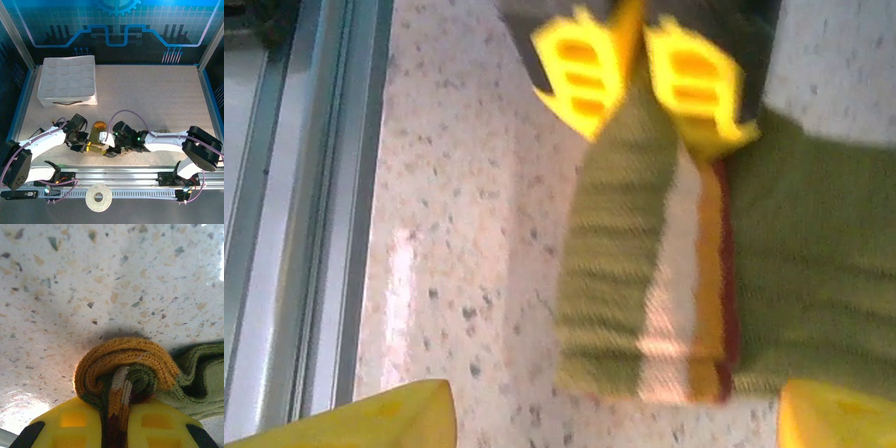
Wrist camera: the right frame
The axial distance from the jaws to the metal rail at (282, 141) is 108mm.
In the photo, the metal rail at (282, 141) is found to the left of the gripper.
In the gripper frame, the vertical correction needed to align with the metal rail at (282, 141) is 8mm up.
